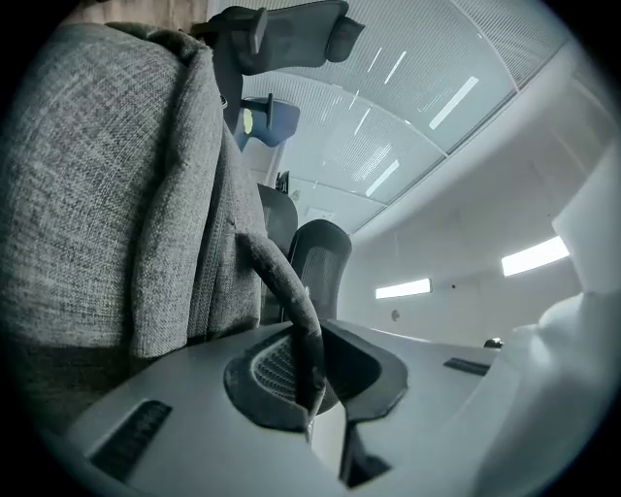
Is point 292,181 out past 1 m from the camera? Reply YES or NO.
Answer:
YES
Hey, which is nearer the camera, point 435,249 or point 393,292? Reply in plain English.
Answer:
Point 435,249, by the look of it.
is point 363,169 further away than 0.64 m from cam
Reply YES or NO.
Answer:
YES
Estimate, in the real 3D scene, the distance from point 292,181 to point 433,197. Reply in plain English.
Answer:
roughly 2.05 m
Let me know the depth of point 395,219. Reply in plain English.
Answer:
I'd estimate 2.40 m.
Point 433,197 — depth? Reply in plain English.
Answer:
The camera is 1.74 m from point 433,197.
